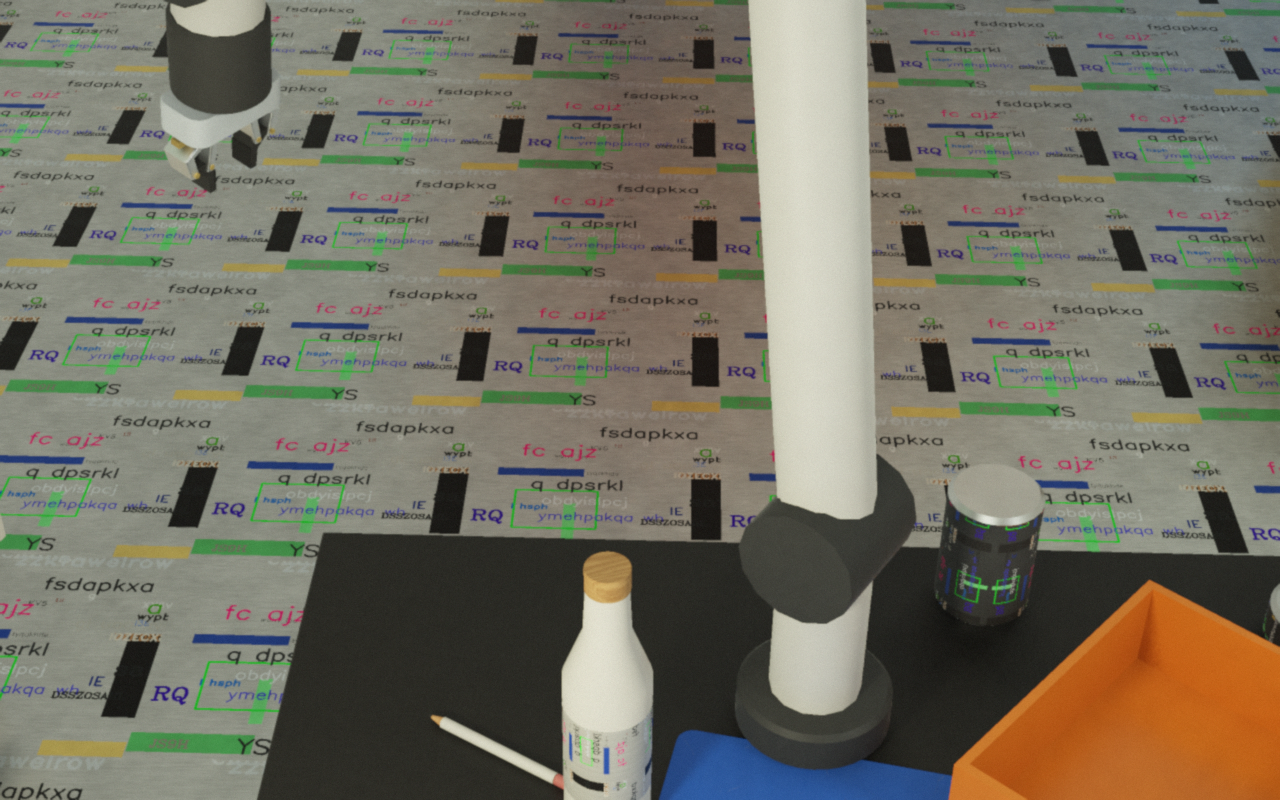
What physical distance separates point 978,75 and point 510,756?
2.515 m

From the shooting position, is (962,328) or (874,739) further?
(962,328)

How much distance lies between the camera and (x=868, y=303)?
1.178 meters

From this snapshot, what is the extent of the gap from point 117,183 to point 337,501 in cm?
98.0

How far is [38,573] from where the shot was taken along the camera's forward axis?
2417 mm

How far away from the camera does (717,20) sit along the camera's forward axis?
377.8 centimetres

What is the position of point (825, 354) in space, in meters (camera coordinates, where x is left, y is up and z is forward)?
(-0.116, 0.028, 1.176)

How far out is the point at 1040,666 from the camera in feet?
4.736

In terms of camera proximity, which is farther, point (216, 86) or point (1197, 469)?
point (1197, 469)

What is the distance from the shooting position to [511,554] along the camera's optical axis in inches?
60.70

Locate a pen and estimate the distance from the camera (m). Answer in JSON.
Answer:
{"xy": [500, 750], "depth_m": 1.357}

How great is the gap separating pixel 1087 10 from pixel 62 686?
2.520 m

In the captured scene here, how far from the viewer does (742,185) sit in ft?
10.640

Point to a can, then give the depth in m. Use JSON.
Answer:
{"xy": [988, 544], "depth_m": 1.426}

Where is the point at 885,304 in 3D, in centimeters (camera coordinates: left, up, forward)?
(-38.4, 14.9, 294.7)

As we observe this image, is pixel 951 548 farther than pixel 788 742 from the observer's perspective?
Yes

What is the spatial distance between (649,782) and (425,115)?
2.323m

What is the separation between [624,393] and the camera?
274.8 centimetres

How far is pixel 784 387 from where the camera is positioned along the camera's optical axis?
120.4 cm
